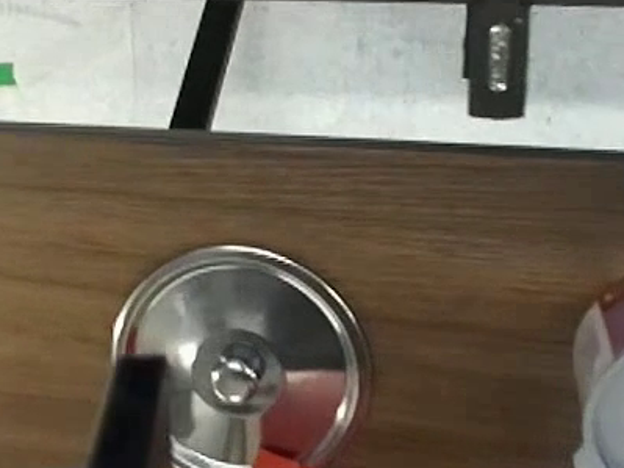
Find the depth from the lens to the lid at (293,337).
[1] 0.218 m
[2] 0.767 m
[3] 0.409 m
[3]
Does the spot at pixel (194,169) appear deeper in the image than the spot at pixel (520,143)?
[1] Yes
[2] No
[2]
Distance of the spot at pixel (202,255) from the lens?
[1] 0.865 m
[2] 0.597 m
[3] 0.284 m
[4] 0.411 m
[4]
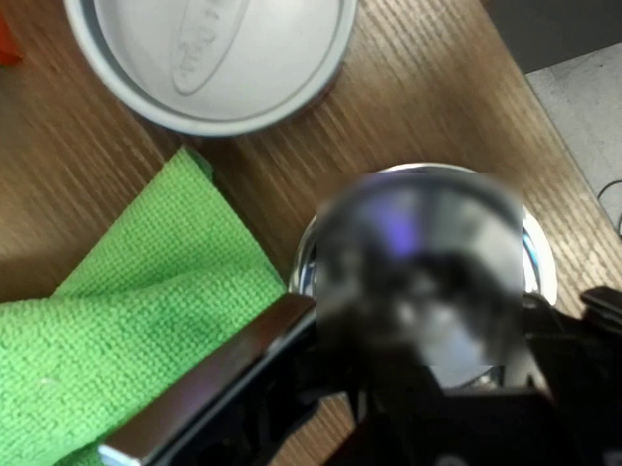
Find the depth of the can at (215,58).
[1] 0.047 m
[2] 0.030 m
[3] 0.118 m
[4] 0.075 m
[3]
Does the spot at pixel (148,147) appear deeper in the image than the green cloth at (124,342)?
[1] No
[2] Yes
[2]
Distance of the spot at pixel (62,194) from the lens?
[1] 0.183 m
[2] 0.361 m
[1]
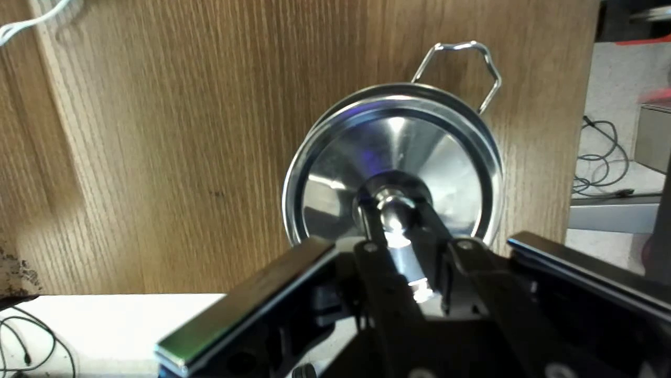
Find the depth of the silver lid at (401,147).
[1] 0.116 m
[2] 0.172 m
[2]
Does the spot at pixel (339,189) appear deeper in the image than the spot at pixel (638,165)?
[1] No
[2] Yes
[1]
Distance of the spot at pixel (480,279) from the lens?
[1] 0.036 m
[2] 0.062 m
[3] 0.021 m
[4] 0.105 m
[4]
